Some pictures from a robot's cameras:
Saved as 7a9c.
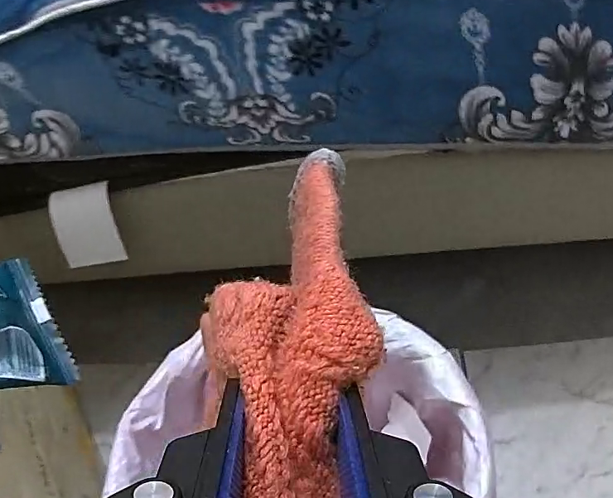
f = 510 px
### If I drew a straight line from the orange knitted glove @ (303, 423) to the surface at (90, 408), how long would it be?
Approx. 66.5 cm

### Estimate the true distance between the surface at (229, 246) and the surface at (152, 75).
Approx. 25.0 cm

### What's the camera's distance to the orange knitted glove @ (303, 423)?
Approx. 10.5 cm

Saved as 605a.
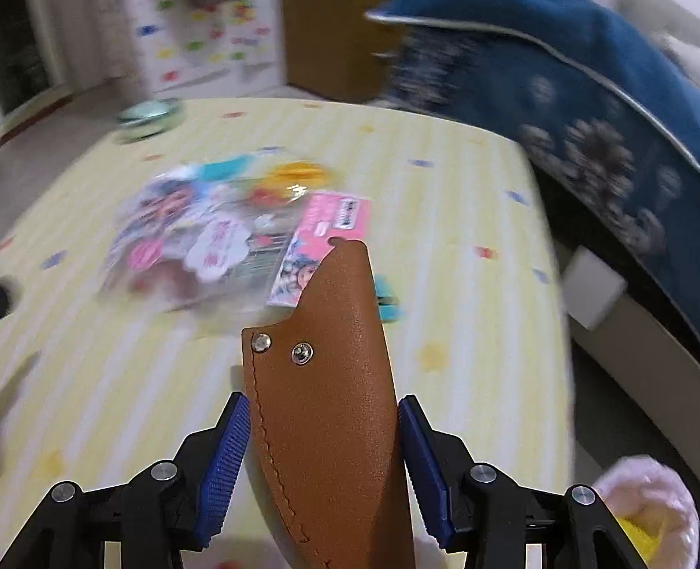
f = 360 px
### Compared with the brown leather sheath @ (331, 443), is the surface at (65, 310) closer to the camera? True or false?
False

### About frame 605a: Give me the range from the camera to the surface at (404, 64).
Approx. 47.5 cm

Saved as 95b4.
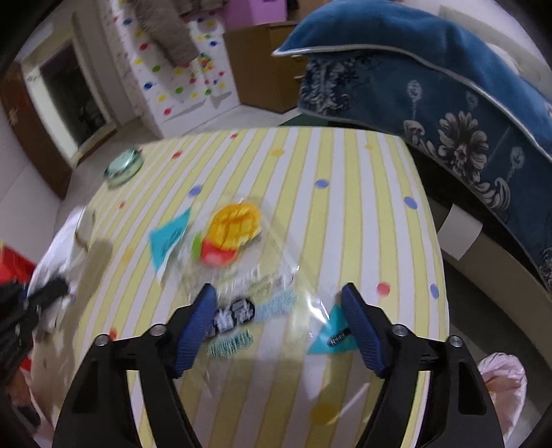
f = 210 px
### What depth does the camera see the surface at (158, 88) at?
Approx. 88.6 cm

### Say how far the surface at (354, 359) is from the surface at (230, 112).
Approx. 156.6 cm

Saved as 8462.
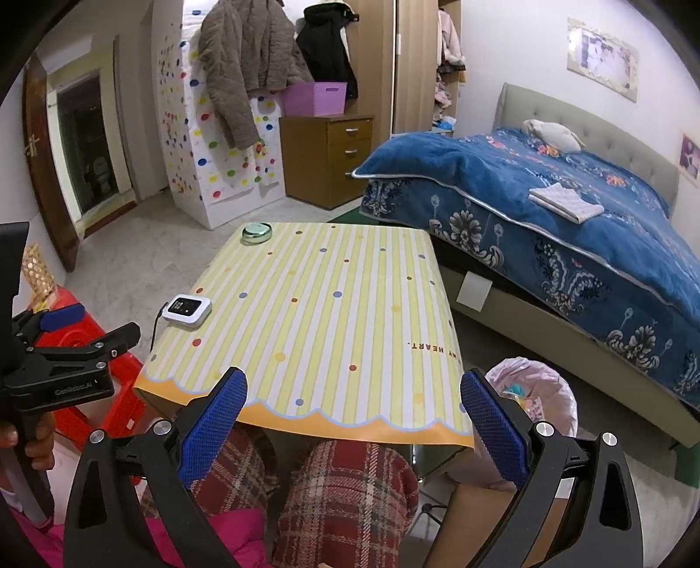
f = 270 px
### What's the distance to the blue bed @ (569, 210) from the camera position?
Approx. 42.6 cm

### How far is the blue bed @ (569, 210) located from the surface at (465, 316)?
Approx. 61.2 cm

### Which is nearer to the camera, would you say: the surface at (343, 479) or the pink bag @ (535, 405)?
The surface at (343, 479)

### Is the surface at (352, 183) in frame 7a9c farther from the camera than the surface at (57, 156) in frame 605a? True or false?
False

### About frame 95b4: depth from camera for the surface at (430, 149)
Approx. 26.0 cm

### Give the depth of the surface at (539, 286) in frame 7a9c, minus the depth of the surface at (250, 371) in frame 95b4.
61.7 cm

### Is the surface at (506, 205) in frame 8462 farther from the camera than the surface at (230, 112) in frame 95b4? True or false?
False

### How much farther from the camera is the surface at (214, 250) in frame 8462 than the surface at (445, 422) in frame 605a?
119.3 cm

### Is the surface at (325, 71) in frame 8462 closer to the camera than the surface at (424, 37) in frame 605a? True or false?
False

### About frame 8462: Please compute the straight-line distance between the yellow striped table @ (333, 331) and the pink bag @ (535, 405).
Approx. 50.6 cm

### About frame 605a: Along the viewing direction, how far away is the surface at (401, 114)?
Approx. 33.2 cm

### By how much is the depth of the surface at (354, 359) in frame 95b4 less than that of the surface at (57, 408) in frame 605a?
2.7 cm

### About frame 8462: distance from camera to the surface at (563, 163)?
Approx. 125.3 cm

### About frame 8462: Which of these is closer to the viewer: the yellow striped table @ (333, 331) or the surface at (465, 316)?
The yellow striped table @ (333, 331)

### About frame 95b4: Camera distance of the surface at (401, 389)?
Approx. 4.3 cm

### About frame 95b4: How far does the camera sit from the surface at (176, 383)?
Approx. 9.9 cm

